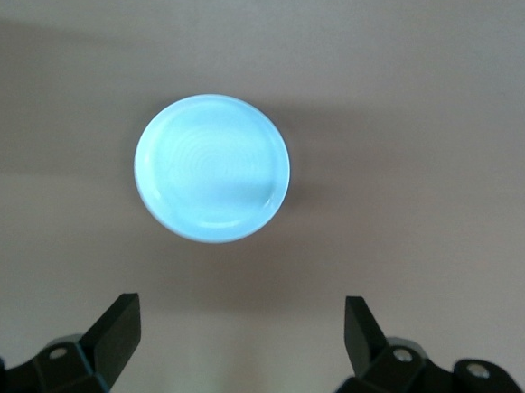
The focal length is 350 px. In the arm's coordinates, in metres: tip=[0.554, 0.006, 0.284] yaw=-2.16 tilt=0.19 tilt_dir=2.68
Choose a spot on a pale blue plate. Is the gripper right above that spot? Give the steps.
Pale blue plate: pixel (213, 167)
Spot straight below the gripper: (251, 158)
Offset right in the image ≈ -0.048 m
Offset up in the image ≈ -0.011 m
Image right, in the arm's axes = (cos(yaw), sin(yaw)) = (cos(-2.16), sin(-2.16)) = (-0.556, -0.831)
Image up, in the arm's axes = (-sin(yaw), cos(yaw)) = (0.831, -0.556)
Move = offset right * image right + offset up * image up = -0.048 * (-0.556, -0.831) + (-0.011) * (0.831, -0.556) = (0.018, 0.046) m
Goal = tip + move = (0.554, 0.006) + (0.018, 0.046) = (0.572, 0.052) m
Length of the move = sqrt(0.018^2 + 0.046^2) = 0.049 m
Lined up (within 0.02 m)? 0.049 >= 0.02, so no
